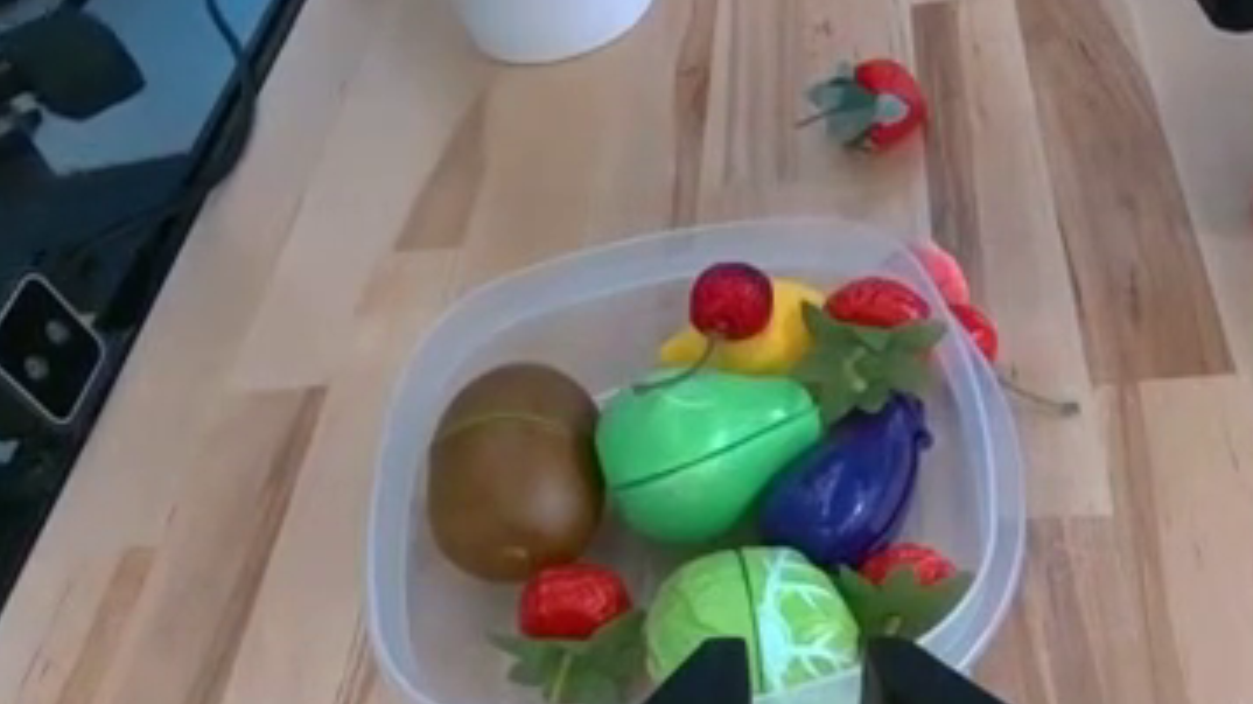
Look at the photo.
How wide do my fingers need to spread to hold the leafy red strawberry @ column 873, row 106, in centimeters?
4.2 cm
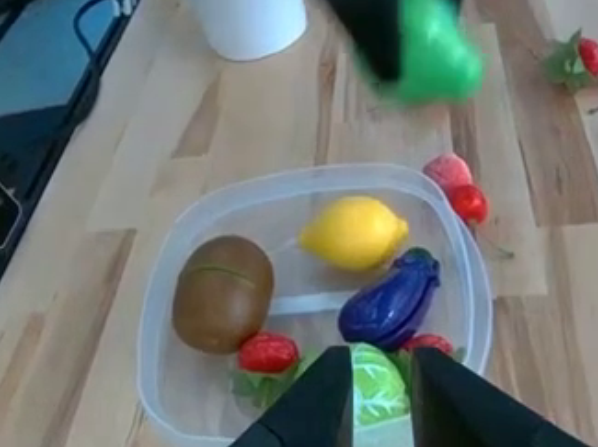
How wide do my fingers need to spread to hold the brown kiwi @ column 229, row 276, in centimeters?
4.9 cm
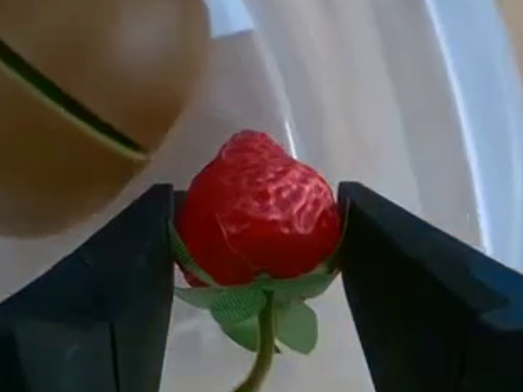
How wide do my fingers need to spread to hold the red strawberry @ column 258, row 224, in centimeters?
2.5 cm
